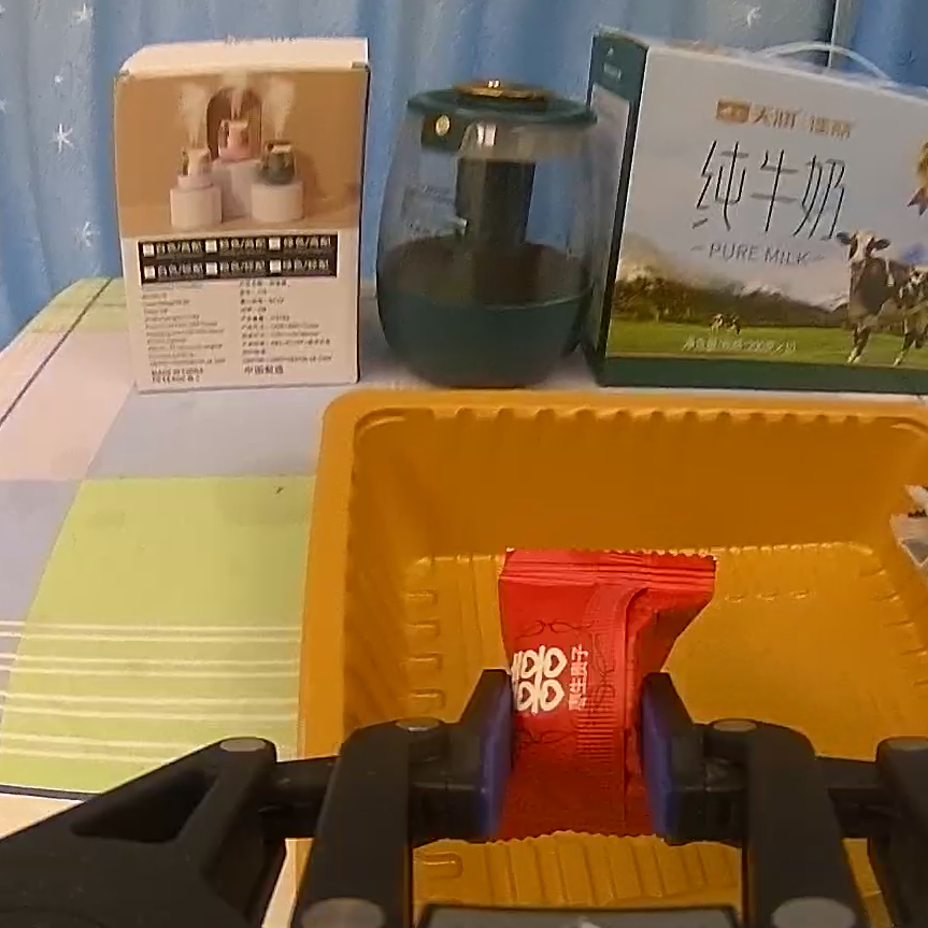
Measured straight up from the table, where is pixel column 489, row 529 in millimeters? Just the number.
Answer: 20
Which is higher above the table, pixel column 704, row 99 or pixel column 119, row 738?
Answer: pixel column 704, row 99
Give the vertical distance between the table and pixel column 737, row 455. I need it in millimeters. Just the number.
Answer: 54
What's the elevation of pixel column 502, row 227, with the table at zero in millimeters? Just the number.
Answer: 93
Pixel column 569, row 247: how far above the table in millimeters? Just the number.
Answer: 80
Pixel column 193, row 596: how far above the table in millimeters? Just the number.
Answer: 0
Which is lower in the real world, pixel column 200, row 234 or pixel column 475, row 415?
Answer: pixel column 475, row 415
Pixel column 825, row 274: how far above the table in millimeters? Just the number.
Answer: 79
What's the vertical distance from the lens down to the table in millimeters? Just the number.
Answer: 233
